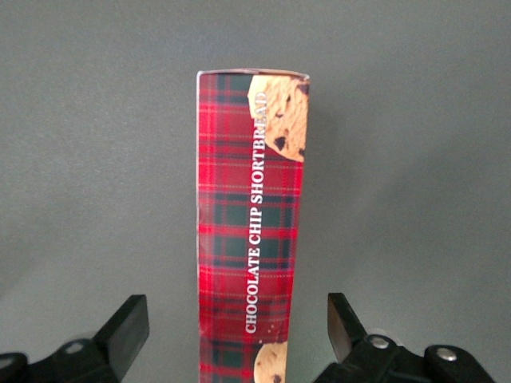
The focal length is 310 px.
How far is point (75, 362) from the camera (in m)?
0.096
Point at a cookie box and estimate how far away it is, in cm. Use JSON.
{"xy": [251, 109], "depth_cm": 11.0}
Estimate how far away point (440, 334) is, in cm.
22.9
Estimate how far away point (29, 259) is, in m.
0.209
